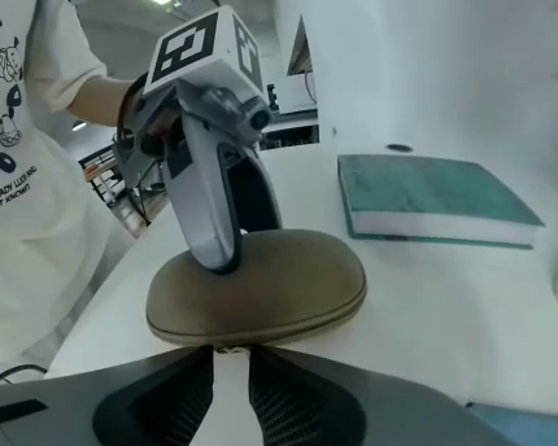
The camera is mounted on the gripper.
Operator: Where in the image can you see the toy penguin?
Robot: Not found.
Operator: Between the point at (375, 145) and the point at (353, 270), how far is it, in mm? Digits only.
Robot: 457
